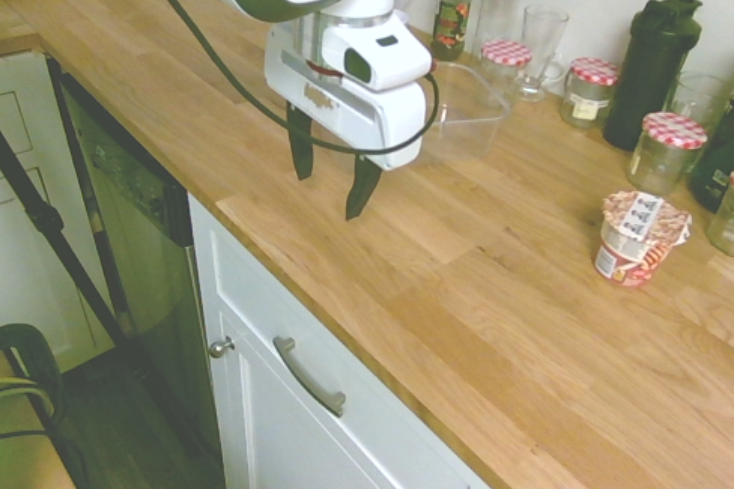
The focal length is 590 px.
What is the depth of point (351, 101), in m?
0.538
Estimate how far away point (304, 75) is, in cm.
57.3
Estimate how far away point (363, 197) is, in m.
0.603
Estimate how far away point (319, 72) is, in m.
0.532
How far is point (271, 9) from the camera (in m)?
0.409
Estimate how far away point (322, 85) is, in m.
0.561
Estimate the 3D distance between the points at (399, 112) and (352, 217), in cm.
15.7
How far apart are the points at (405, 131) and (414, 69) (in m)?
0.053
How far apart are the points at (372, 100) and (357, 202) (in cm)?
13.1
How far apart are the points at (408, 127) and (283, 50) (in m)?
0.166
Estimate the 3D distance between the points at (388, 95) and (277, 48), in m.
0.159
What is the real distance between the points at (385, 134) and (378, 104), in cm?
2.8
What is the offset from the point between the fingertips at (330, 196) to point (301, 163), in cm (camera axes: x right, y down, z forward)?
-3.2, -3.7, 0.0
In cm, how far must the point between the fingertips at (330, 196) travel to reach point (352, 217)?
4.9
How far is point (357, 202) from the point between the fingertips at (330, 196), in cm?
6.0
